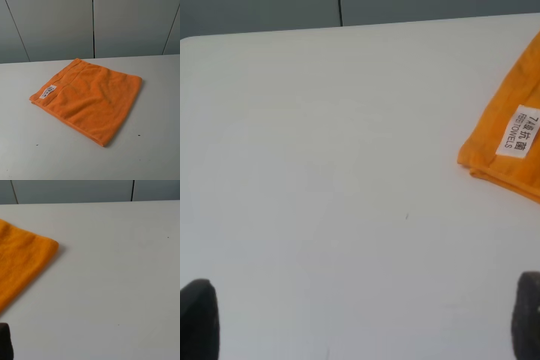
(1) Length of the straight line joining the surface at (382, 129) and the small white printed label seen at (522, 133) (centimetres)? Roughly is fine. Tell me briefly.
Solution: Just about 15cm.
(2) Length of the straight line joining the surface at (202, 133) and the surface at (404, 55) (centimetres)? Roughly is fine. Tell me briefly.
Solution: Just about 29cm.
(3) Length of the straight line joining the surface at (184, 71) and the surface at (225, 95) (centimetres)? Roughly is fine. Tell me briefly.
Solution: Just about 9cm.
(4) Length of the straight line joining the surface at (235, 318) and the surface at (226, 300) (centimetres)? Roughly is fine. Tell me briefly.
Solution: Just about 2cm.
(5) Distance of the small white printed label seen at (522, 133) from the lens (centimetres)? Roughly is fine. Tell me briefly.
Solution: About 51cm.
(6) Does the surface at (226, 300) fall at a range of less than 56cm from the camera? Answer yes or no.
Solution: Yes
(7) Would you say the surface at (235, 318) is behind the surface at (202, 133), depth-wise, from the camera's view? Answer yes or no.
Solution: No
